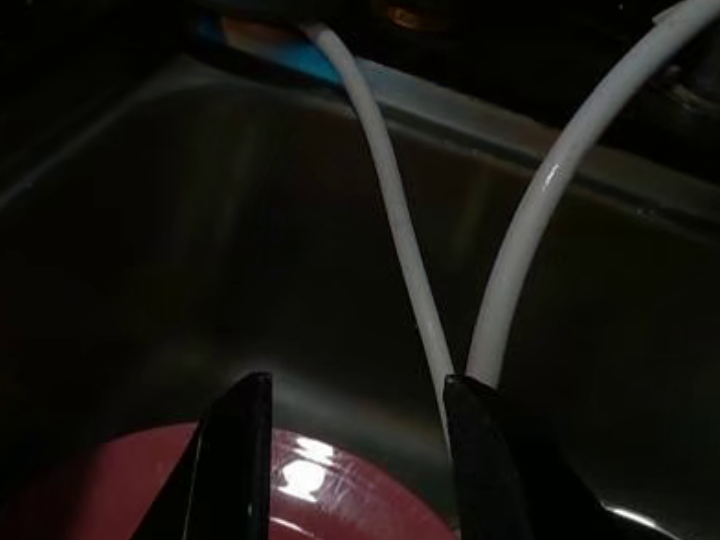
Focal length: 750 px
What is the distance between the camera and the spot at (302, 57)? Roughly is fine. Looks like 36 cm.
What is the distance between the camera and the spot at (281, 13)? Roughly is fine. Looks like 34 cm.
What is the distance between the camera and the spot at (122, 507)? Roughly is fine. Looks like 29 cm.
